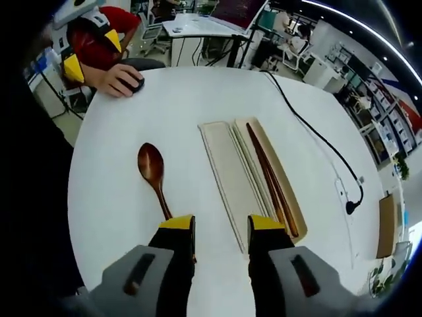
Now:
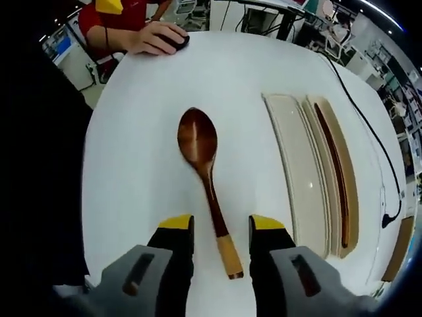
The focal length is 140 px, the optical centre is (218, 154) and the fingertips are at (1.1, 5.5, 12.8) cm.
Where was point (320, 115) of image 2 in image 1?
[252, 133]
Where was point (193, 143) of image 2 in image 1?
[147, 168]
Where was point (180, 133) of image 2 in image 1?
[139, 161]
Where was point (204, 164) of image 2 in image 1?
[155, 181]
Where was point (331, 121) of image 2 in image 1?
[261, 136]
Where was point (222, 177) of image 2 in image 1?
[169, 189]
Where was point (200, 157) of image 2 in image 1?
[153, 177]
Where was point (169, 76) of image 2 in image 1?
[128, 117]
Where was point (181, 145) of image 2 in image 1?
[140, 169]
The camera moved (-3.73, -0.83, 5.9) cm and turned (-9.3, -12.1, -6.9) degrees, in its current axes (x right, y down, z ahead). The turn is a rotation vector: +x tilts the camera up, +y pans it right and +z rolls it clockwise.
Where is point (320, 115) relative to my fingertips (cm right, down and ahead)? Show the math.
Match in image 1: (252, 133)
Lens distortion: too large to triangulate
Depth ≈ 16.7 cm
Right of the camera ≈ 15.7 cm
Down from the camera ≈ -5.9 cm
From the fingertips = (right, down, depth) - fingertips = (15.7, -5.9, 16.7) - (1.1, 5.5, 12.8) = (14.6, -11.4, 3.9) cm
Would the fingertips close on that exact spot? no
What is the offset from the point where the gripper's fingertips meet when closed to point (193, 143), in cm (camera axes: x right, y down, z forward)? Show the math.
Match in image 1: (147, 168)
Lens distortion: too large to triangulate
Depth ≈ 13.6 cm
Right of the camera = (x - centre x) × depth / focal length = (193 - 218) × 13.6 / 140 = -2.4 cm
Down from the camera = (y - centre y) × depth / focal length = (143 - 154) × 13.6 / 140 = -1.1 cm
From the fingertips = (right, down, depth) - fingertips = (-2.4, -1.1, 13.6) - (1.1, 5.5, 12.8) = (-3.5, -6.6, 0.8) cm
Would the fingertips close on that exact spot? no
